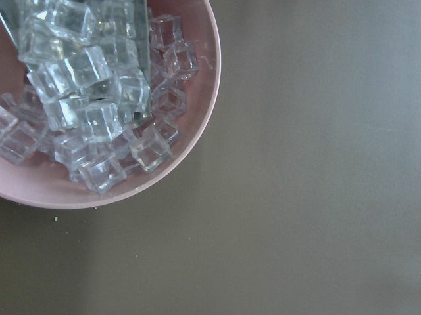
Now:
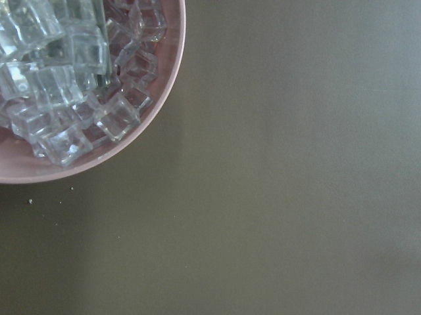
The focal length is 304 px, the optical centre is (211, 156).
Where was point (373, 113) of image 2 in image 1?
[377, 150]
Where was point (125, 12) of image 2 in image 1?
[160, 52]
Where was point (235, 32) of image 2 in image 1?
[255, 70]
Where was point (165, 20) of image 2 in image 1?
[197, 61]
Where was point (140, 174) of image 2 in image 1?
[160, 197]
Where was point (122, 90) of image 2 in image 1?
[154, 123]
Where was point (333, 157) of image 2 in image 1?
[340, 189]
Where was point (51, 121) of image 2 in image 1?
[89, 150]
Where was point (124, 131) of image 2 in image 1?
[156, 162]
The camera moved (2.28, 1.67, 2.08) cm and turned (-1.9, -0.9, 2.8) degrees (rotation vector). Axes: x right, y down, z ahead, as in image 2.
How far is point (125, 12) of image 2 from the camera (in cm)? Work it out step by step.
In image 1: (160, 52)
Lens distortion: small
Without the rotation = (160, 52) rotated by (1.9, 0.9, -2.8) degrees = (159, 43)
Disparity in x = 159 - 125 = 34 px
Pixels from centre = 159 - 211 = -52 px
Depth = (focal length · move right - pixels from centre · move ahead) / disparity = (304 · 2.28 - (-52) · 2.08) / 34 = (693.12 - (-108.16)) / 34 = 801.28 / 34 = 23.6 cm
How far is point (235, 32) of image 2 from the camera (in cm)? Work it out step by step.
In image 1: (255, 70)
Lens distortion: small
Without the rotation = (255, 70) rotated by (1.9, 0.9, -2.8) degrees = (256, 57)
Disparity in y = 57 - 32 = 25 px
Pixels from centre = 57 - 156 = -99 px
Depth = (focal length · move down - pixels from centre · move ahead) / disparity = (304 · 1.67 - (-99) · 2.08) / 25 = (507.68 - (-205.92)) / 25 = 713.6 / 25 = 28.5 cm
